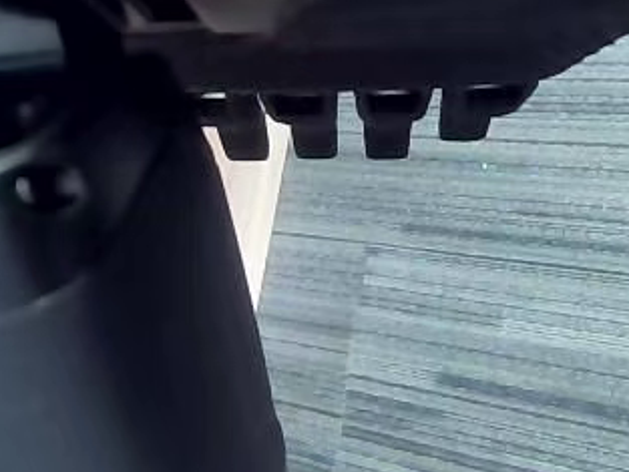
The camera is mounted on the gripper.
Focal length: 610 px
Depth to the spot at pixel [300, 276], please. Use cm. The camera is 67.6 centimetres from the spot at pixel [300, 276].
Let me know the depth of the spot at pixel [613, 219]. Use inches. About 22.3 inches.
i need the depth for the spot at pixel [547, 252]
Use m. Close to 0.584 metres.
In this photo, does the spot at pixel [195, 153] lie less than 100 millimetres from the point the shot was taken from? yes
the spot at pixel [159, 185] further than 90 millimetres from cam no
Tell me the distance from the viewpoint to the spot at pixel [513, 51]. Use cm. I'd estimate 6.7 centimetres.
